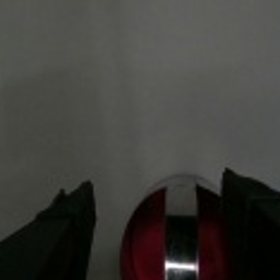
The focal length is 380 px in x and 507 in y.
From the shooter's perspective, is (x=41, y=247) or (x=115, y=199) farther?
(x=115, y=199)

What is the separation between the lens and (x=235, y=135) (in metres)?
0.18

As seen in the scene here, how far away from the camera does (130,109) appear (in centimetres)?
18.1

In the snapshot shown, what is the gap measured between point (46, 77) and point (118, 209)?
0.197 feet

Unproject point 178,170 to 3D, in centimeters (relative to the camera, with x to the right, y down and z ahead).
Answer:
(1.8, 1.1, 18.0)

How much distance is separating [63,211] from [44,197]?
0.240 ft

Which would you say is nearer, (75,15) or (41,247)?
(41,247)

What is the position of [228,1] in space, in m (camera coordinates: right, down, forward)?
(0.042, -0.049, 0.177)

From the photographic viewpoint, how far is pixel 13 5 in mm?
186

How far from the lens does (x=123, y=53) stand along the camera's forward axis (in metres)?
0.18

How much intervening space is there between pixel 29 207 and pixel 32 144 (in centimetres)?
2.3

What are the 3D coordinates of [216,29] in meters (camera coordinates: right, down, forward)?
(0.036, -0.039, 0.178)

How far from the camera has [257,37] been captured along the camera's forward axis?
17.6 centimetres

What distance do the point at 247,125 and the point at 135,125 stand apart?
0.05 m

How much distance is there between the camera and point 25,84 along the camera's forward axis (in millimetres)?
186

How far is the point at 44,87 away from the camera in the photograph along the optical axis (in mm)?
185

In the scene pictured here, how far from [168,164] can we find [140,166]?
0.01 metres

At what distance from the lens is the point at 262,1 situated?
0.18 meters

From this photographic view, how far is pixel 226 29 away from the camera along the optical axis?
178 mm
